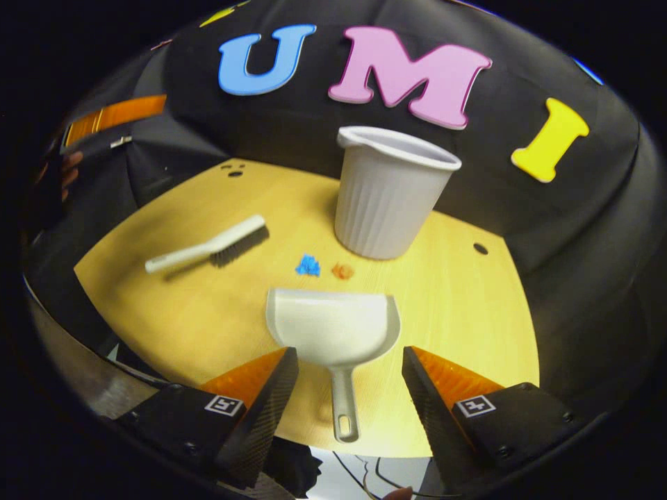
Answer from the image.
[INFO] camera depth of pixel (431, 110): 40.3 cm
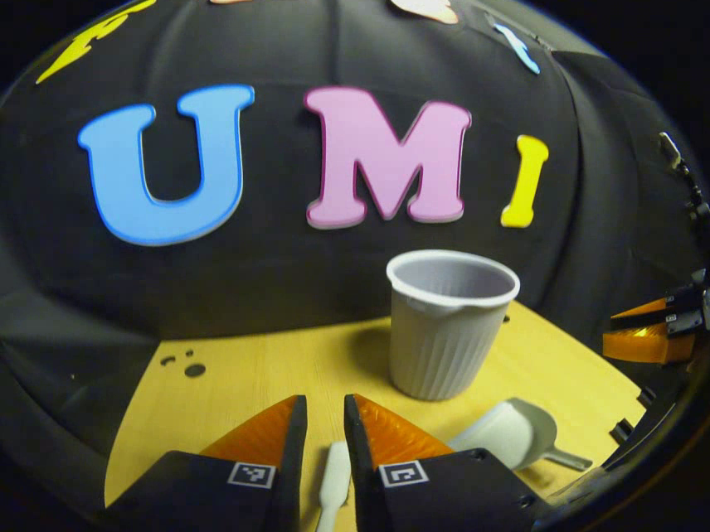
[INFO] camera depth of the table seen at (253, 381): 46.0 cm
